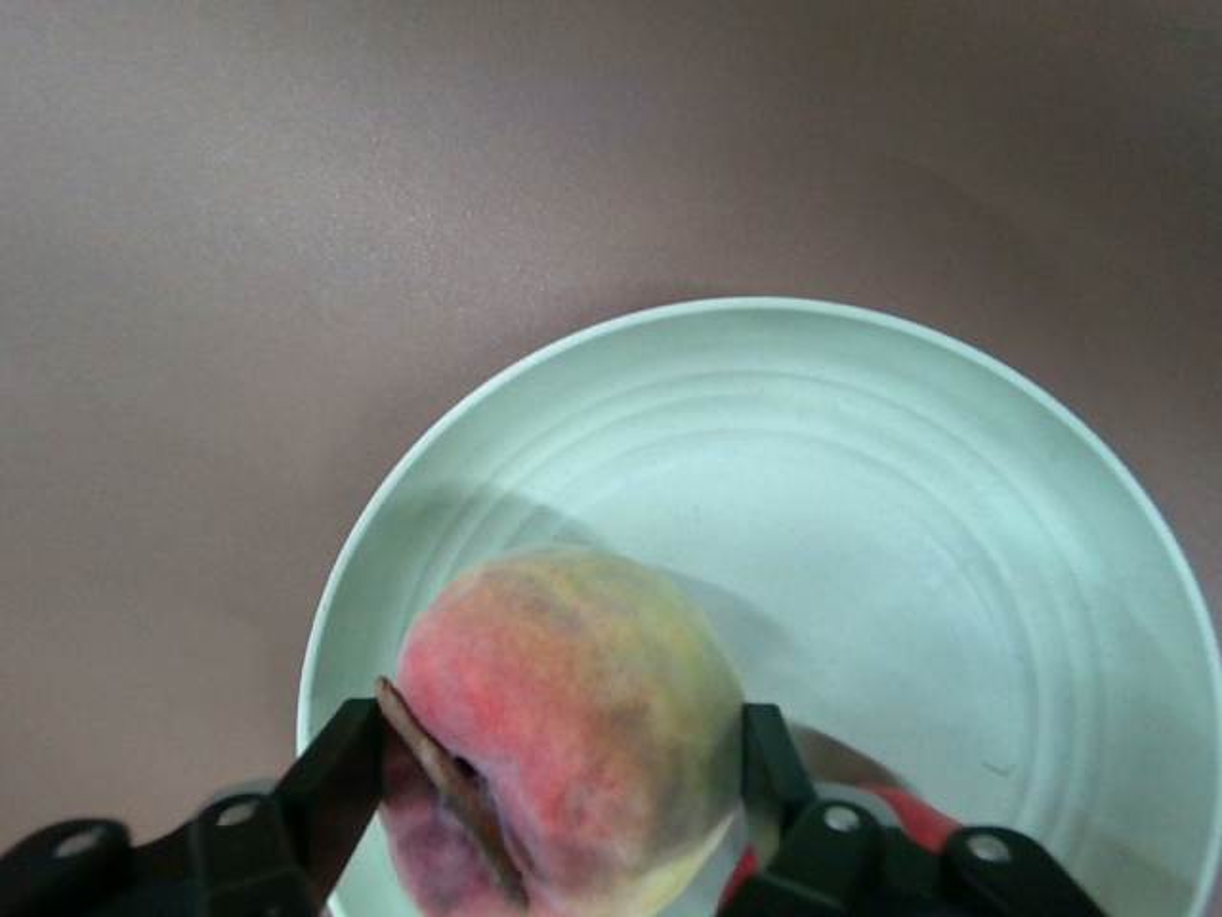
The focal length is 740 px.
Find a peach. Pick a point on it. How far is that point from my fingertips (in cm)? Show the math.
Where the fingertips would meet: pixel (567, 730), depth ~ 16.4 cm
Peach: pixel (575, 686), depth ~ 12.1 cm
Ahead = object depth - fingertip depth = 12.1 - 16.4 = -4.3 cm
Right of the fingertips ~ 0.4 cm
Down from the fingertips ~ -2.3 cm
Straight-line distance = sqrt(ahead**2 + right**2 + down**2) = sqrt((-4.3)**2 + 0.4**2 + (-2.3)**2) = 4.9 cm
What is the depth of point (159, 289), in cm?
20.6
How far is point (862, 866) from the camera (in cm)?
9.9
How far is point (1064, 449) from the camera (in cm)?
17.6
